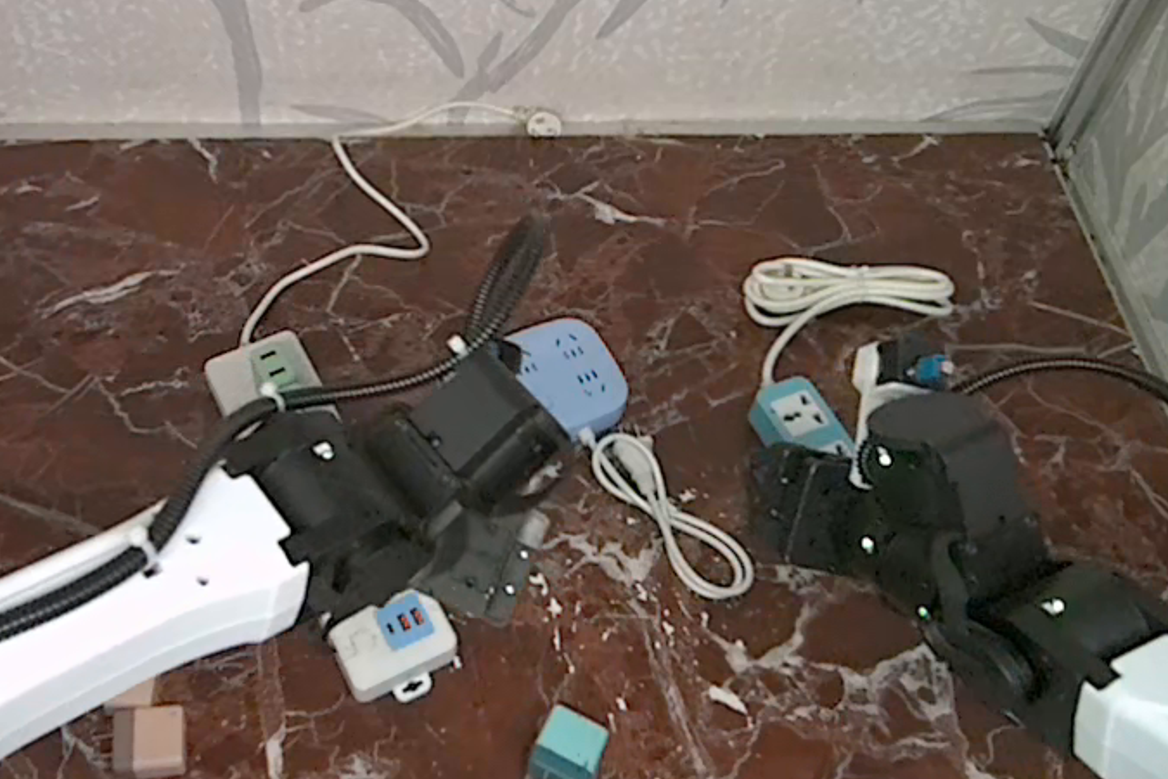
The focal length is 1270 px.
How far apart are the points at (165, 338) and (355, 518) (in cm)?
59.1
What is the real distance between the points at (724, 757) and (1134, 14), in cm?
76.3
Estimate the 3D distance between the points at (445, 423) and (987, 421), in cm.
27.2
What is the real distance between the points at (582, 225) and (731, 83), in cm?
22.7
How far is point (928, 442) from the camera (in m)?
0.633
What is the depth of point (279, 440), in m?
0.558
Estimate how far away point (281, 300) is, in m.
1.123
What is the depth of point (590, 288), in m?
1.132
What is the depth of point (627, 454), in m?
1.004
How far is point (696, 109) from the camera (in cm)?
129.1
